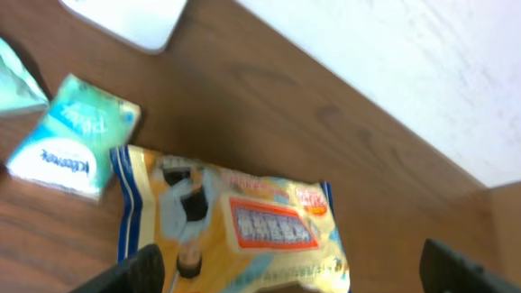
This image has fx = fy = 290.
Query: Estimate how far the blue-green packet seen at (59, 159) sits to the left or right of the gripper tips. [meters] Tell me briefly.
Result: Should be 0.147 m left.
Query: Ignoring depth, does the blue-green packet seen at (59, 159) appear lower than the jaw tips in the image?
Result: No.
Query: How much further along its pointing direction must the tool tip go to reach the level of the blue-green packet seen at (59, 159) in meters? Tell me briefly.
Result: Estimated 0.098 m.
